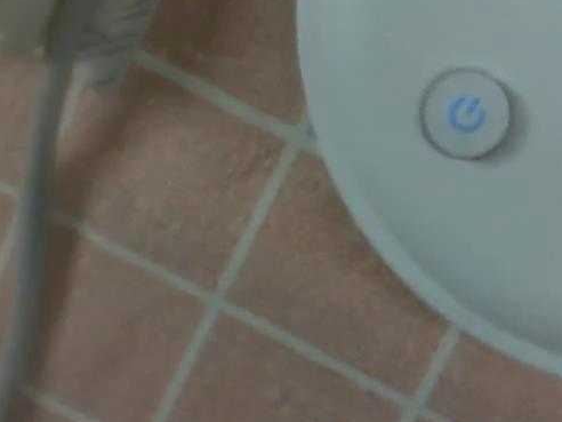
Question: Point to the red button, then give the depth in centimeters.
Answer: not found

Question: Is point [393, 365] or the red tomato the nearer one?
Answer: red tomato not visible

Question: Checking: how far is the blue-lit power button from my camera right now?
Answer: around 17.7 cm

